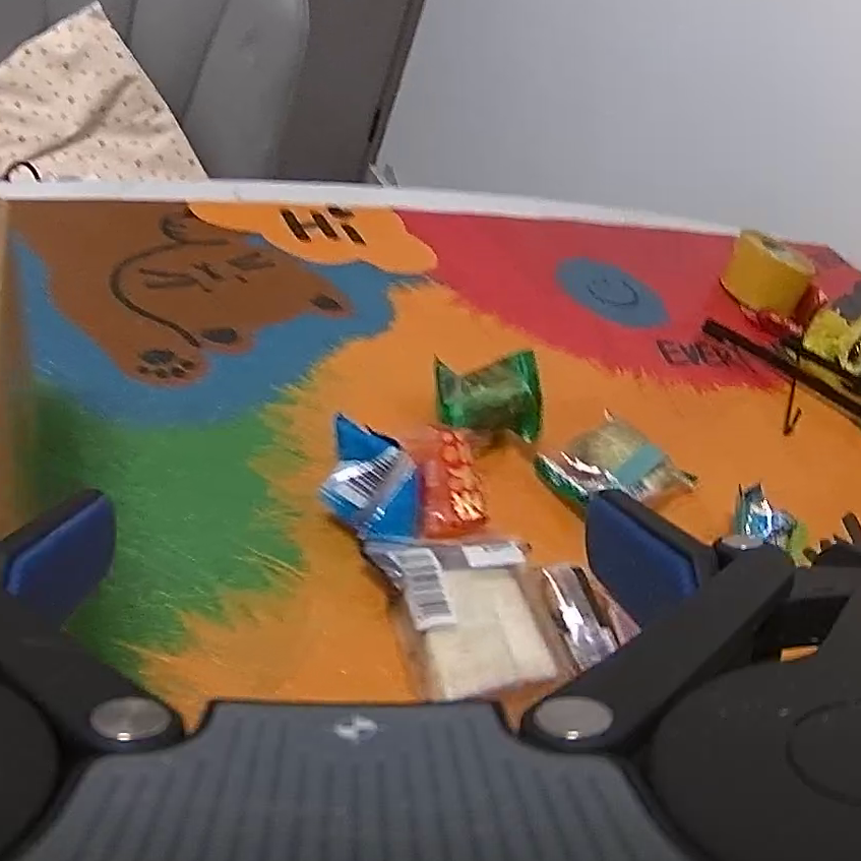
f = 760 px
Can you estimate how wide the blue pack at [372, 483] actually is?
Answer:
3.8 cm
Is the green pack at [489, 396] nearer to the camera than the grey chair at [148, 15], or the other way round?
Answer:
the green pack
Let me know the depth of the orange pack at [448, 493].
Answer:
30.9 cm
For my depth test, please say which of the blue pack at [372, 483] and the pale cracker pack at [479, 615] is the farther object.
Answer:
the blue pack
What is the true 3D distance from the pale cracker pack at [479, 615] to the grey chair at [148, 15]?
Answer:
93.6 cm
